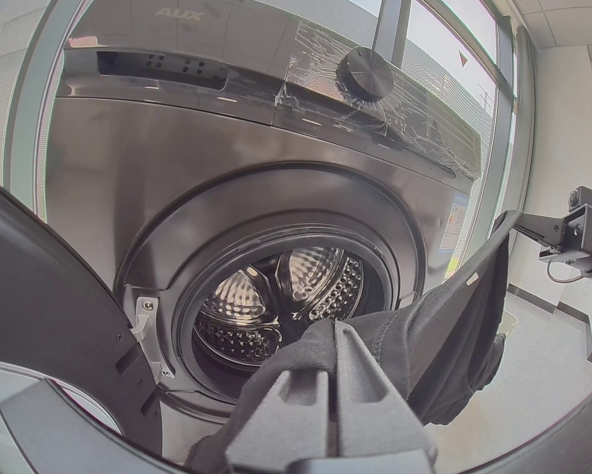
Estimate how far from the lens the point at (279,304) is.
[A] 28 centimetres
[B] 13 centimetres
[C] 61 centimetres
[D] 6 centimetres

C

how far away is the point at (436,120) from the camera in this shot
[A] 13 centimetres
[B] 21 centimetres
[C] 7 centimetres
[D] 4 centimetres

B

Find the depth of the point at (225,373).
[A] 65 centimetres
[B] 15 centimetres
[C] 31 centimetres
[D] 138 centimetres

C

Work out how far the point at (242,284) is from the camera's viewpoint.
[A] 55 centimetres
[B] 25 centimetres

A

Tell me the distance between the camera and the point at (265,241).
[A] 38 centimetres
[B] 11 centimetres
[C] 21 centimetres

C

